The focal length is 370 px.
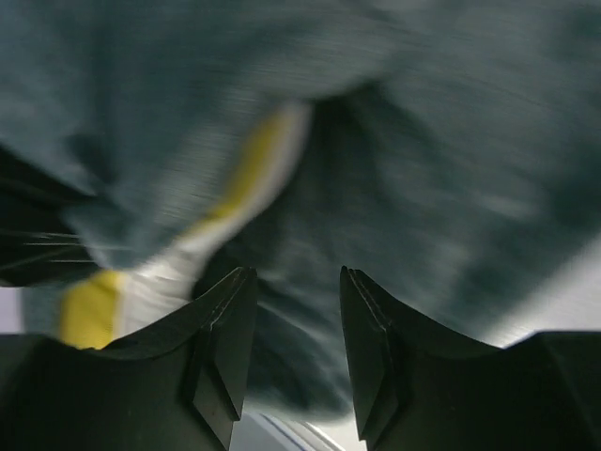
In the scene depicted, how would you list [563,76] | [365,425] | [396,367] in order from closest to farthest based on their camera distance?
[396,367]
[365,425]
[563,76]

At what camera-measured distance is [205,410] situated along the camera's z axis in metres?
0.07

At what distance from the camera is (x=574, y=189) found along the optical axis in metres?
0.16

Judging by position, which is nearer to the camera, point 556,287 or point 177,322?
point 177,322

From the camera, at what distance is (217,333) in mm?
85

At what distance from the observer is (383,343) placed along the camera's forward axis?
7.8cm

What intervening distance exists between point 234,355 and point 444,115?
0.13 m

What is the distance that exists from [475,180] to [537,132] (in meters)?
0.03

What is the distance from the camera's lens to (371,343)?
0.296 feet

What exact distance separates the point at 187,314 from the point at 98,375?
0.05 meters

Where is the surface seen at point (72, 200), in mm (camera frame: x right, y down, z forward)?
(-120, -15, 194)

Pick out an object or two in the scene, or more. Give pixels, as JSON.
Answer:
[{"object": "pillowcase", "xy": [441, 187]}]

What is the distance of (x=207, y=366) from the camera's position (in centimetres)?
7.6

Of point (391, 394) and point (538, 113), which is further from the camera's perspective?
point (538, 113)

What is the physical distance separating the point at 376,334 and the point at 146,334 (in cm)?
5.1

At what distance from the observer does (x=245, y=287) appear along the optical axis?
0.12m

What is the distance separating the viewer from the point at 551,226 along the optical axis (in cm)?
17.0

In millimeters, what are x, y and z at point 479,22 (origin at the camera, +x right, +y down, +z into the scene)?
(68, -79, 139)
